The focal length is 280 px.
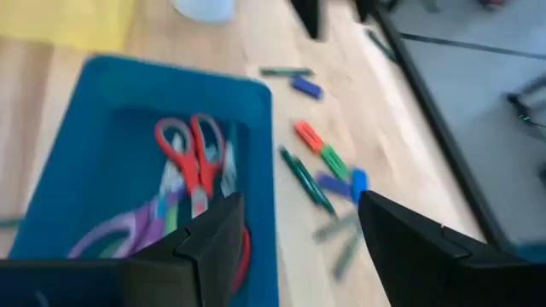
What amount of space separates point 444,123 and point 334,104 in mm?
189

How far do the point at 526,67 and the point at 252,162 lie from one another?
11.115 feet

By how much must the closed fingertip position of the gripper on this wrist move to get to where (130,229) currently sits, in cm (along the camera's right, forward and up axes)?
(-13.7, 13.3, -4.7)

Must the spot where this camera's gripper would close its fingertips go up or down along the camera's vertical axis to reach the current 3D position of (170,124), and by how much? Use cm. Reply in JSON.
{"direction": "up", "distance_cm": 5.3}

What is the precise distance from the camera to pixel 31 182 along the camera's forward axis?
258mm

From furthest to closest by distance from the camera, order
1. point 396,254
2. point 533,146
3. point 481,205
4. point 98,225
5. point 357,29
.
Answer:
1. point 533,146
2. point 357,29
3. point 481,205
4. point 98,225
5. point 396,254

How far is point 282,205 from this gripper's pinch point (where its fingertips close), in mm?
217

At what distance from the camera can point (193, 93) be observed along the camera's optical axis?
1.032ft

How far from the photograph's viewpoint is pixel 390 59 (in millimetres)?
521

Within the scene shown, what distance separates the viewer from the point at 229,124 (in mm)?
349

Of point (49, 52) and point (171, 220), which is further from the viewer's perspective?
point (49, 52)

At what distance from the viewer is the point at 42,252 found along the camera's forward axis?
0.681 feet

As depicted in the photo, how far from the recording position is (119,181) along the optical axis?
0.280m

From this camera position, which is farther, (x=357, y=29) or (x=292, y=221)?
(x=357, y=29)

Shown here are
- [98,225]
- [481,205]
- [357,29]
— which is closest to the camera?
[98,225]

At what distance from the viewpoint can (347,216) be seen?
341 mm

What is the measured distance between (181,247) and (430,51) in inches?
105.47

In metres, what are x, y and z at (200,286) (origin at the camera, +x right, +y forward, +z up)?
(-0.017, 0.061, -0.029)

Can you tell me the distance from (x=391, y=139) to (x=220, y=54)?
0.286 meters

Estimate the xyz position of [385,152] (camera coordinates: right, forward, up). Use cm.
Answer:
(16.2, 40.7, 0.4)

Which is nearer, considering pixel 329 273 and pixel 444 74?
pixel 329 273

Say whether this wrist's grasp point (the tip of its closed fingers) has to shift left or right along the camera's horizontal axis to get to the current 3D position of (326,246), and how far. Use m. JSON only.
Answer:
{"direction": "right", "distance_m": 0.048}

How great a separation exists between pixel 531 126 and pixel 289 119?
2.625 metres

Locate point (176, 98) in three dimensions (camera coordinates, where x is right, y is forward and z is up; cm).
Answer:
(-11.4, 31.9, 6.5)

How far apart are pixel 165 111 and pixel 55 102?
0.370ft

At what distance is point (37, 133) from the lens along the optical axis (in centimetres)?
28.0

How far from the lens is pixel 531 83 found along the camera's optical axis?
2176 millimetres
